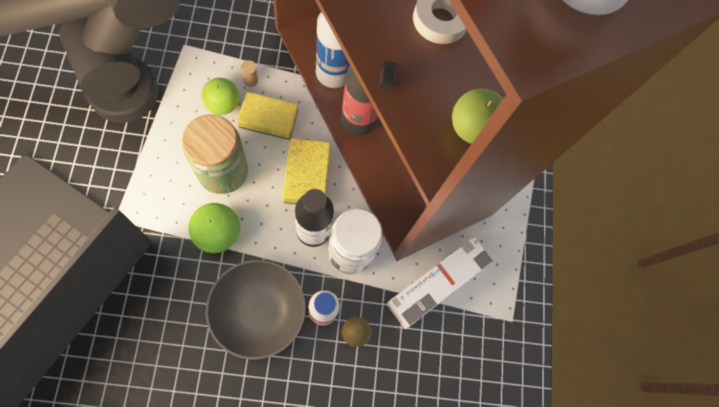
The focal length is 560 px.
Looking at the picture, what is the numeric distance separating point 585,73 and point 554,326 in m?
1.481

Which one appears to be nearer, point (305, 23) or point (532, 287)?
point (532, 287)

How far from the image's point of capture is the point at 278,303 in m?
0.835

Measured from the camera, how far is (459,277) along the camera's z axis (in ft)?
2.738

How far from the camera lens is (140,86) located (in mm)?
884

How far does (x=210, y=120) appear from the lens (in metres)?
0.775

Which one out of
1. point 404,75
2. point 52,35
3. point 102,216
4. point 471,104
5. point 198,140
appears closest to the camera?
point 471,104

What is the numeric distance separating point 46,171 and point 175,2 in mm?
348

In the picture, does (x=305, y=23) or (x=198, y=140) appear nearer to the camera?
(x=198, y=140)

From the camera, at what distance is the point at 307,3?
3.068 ft

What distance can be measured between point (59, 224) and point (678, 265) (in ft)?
5.810

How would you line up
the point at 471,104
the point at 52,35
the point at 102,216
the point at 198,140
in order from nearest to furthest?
the point at 471,104 < the point at 198,140 < the point at 102,216 < the point at 52,35

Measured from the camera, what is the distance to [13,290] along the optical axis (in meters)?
0.799

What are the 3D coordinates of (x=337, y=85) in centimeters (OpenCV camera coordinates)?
(-3.6, -19.6, 93.2)

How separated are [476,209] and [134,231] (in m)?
0.451

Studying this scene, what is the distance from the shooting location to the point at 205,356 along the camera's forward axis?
80.8 cm

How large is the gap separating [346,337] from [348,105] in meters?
0.341

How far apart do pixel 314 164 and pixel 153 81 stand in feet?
0.949

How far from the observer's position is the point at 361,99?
0.800m

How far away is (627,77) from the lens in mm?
448

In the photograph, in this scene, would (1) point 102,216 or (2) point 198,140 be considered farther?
(1) point 102,216

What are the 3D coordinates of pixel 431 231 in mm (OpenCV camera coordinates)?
(95, 38, 742)

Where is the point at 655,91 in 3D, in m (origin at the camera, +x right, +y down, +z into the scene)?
(1.051, -0.399, 1.992)
